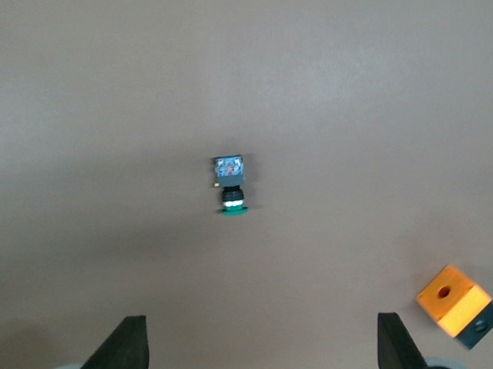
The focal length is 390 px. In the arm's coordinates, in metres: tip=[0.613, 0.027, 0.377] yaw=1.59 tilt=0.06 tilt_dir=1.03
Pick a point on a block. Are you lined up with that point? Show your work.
Block: pixel (461, 307)
Going straight down, the gripper lands at: (263, 180)
Error right in the picture ~ 0.257 m
Error up in the picture ~ -0.167 m
Picture right, in the arm's axes = (cos(yaw), sin(yaw)) = (cos(1.59), sin(1.59)) = (-0.019, 1.000)
Picture up, in the arm's axes = (-sin(yaw), cos(yaw)) = (-1.000, -0.019)
Move = error right * picture right + error up * picture up = 0.257 * (-0.019, 1.000) + (-0.167) * (-1.000, -0.019) = (0.162, 0.260) m
Goal = tip + move = (0.613, 0.027) + (0.162, 0.260) = (0.775, 0.287) m
Length of the move = sqrt(0.162**2 + 0.260**2) = 0.306 m
Lined up (within 0.02 m)? 0.306 >= 0.02, so no
